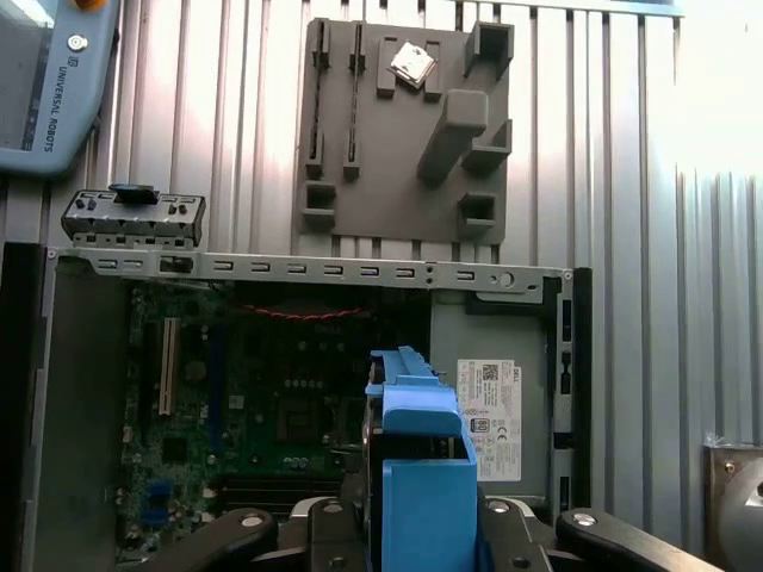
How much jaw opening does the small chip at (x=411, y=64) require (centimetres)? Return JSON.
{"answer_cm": 3.7}
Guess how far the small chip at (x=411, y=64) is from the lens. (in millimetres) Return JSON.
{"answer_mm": 461}
